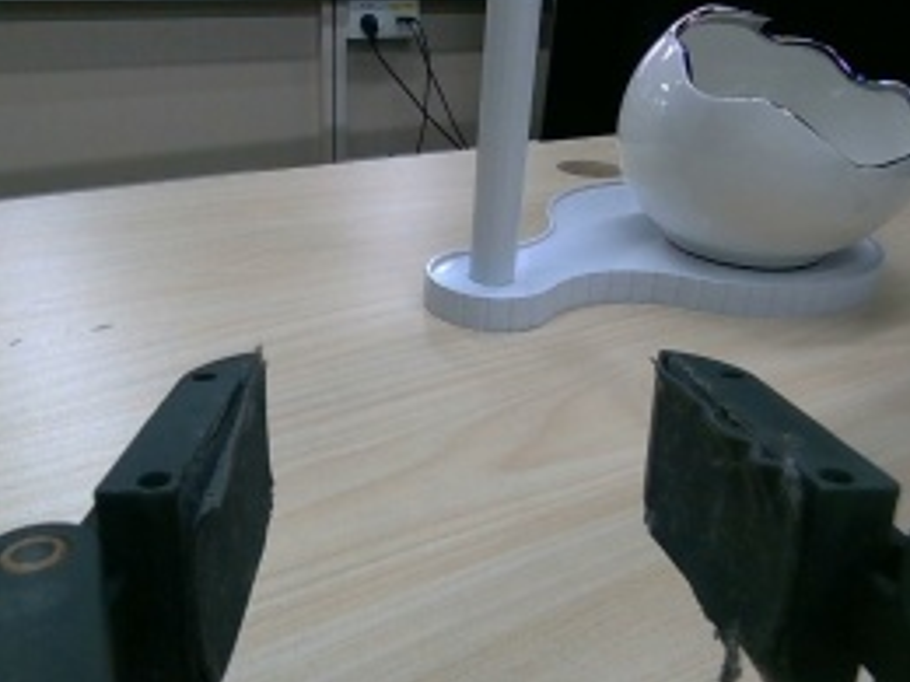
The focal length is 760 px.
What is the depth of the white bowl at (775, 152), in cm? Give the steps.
True span ~ 12.3 cm
Edges: (628, 88), (890, 213)
Apparent span = sqrt((890 - 628)**2 + (213 - 88)**2) = 290 px
Depth = focal length * true span / apparent span = 760 * 12.3 / 290 = 32.2 cm
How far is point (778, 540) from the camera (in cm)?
7.3
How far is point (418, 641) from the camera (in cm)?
17.1
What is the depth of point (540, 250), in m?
0.360
